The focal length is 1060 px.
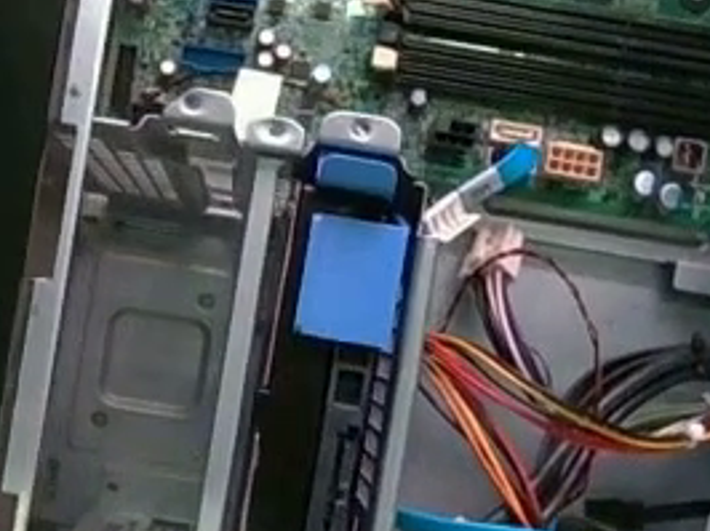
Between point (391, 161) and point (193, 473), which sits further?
point (193, 473)

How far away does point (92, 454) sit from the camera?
1.200 ft

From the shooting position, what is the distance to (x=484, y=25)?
370 mm

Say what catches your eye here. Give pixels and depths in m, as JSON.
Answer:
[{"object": "disk", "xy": [329, 452], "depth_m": 0.227}]

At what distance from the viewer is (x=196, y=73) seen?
14.20 inches

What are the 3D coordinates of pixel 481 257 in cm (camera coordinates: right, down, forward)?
(4.2, -0.2, 36.6)

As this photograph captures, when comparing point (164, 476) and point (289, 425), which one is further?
point (164, 476)

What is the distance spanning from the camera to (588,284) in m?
0.385

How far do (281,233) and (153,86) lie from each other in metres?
0.150

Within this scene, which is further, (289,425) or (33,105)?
(289,425)

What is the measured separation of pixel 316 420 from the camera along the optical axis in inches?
8.92

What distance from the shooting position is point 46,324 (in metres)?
0.208

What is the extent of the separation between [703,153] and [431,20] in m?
0.102

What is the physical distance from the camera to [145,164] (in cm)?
27.7

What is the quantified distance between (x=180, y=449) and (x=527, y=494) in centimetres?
12.7

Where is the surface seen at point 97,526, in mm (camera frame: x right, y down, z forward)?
(-84, 85, 332)

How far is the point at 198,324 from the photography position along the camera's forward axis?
14.68 inches

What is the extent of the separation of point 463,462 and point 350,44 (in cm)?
15.2
